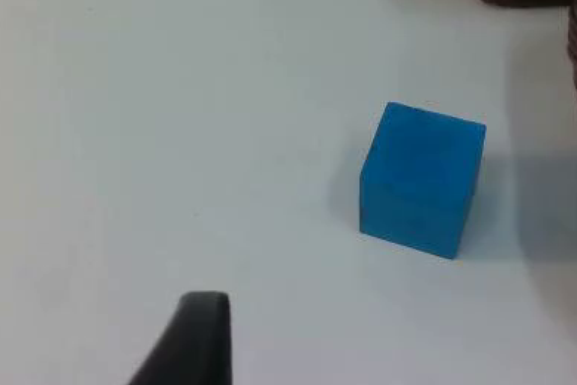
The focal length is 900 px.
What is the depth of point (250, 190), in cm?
47.3
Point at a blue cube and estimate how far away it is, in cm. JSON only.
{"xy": [423, 178], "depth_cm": 41.3}
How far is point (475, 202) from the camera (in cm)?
45.8
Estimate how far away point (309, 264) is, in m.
0.444
